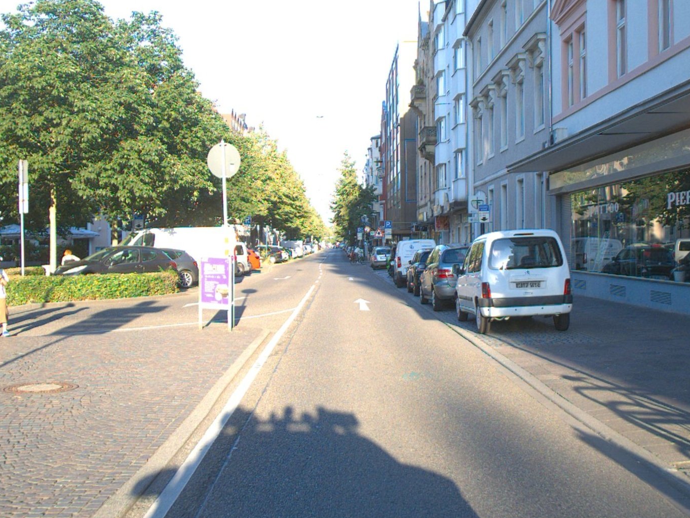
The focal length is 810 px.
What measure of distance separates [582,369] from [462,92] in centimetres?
3388

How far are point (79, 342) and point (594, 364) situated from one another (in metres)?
7.82

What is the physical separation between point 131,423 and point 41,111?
25.1 m

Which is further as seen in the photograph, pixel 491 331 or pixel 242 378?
pixel 491 331

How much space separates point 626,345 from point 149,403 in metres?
7.47

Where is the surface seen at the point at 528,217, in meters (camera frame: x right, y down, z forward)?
(6.68, -1.43, 29.46)

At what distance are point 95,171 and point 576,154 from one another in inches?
596

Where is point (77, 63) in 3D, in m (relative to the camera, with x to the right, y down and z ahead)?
(-9.65, -6.70, 29.58)

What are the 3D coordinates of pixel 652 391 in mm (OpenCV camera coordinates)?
(3318, 1354, 8700)

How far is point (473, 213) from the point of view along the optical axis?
123 ft

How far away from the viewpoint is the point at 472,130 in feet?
135

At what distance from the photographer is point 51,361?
35.6 feet

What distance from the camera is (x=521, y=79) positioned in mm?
30307

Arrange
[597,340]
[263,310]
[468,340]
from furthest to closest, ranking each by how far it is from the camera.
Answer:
[263,310] > [468,340] > [597,340]

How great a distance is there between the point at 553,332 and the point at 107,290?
13.2 meters

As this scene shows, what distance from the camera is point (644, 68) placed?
18025 millimetres

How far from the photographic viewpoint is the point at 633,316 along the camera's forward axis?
1610cm

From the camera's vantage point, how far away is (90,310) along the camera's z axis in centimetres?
1999

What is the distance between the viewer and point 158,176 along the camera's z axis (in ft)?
96.2

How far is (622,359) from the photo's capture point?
35.7ft

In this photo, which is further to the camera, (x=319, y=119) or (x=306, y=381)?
(x=319, y=119)

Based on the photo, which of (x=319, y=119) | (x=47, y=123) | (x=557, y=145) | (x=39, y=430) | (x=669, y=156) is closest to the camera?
(x=39, y=430)

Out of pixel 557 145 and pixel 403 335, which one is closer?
pixel 403 335
